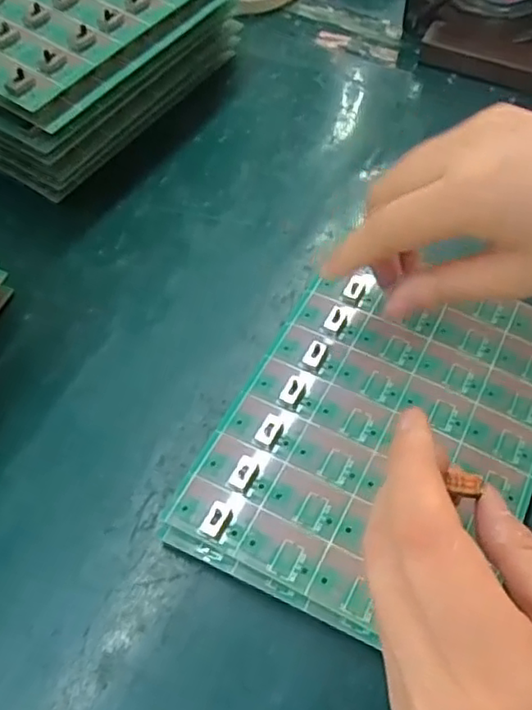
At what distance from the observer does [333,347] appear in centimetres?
28.9

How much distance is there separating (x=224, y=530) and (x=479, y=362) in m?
0.135

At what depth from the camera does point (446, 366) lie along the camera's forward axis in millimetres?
284

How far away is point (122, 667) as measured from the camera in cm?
23.2

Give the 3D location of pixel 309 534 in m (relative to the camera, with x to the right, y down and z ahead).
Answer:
(0.017, 0.069, 0.244)

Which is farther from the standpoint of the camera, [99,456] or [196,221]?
[196,221]

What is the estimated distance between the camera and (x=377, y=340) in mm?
291

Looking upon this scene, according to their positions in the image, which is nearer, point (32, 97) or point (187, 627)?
point (187, 627)

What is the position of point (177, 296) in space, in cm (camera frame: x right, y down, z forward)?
(-4.3, -2.9, 32.1)

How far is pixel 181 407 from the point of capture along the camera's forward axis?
291mm

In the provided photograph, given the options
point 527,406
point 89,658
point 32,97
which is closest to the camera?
point 89,658

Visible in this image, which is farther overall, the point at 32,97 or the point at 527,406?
the point at 32,97

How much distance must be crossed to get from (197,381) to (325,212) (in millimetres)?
125

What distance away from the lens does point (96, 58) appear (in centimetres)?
32.5

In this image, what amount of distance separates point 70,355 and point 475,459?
18.7 centimetres

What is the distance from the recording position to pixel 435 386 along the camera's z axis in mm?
276

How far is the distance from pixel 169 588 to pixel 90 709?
0.046 meters

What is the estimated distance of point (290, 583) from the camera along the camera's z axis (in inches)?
9.20

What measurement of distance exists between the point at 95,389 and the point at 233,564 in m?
0.104

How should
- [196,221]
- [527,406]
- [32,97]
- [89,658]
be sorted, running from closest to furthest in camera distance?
[89,658] → [527,406] → [32,97] → [196,221]

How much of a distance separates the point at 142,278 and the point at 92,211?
2.32 inches

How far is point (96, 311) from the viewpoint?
318mm

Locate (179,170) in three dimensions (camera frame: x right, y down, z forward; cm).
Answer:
(-4.8, -10.5, 37.0)
